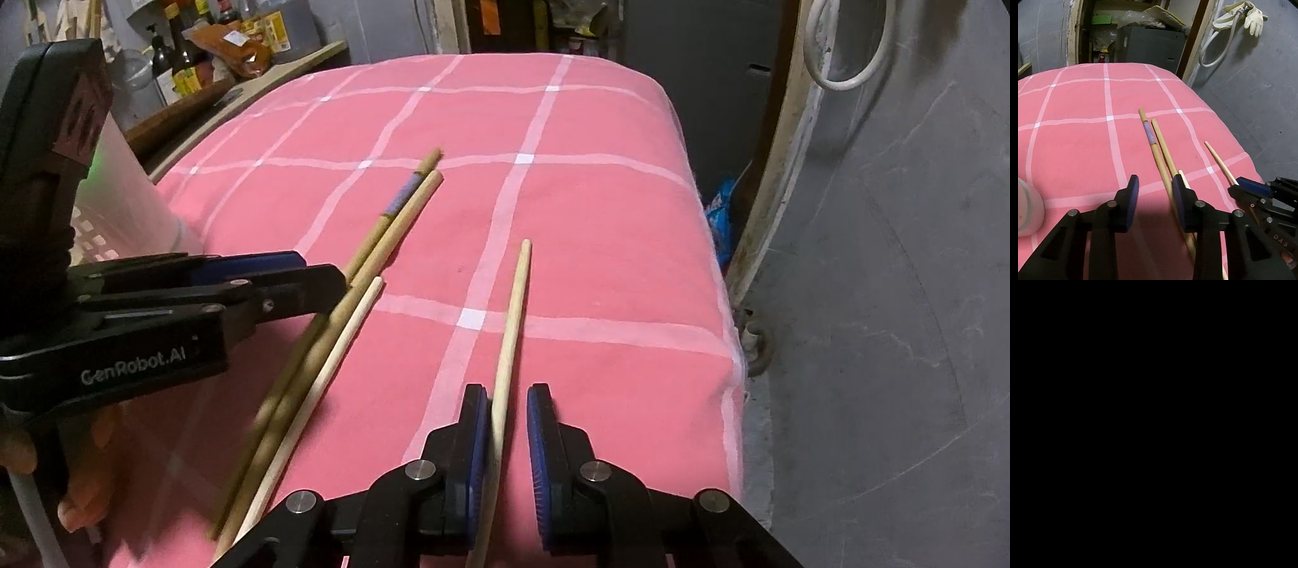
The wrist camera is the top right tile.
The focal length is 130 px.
[request] Quick one: the point at (1134, 165) nearer the lens than the pink checked cloth at (1078, 103)?
[reply] yep
[request] What's the distance from my viewpoint to the point at (1210, 209)? A rough figure will do. Write numbers in words.
[reply] three inches
[request] Depth to the point at (1044, 140), please. A rough figure will do. Write numbers in words.
[reply] four inches
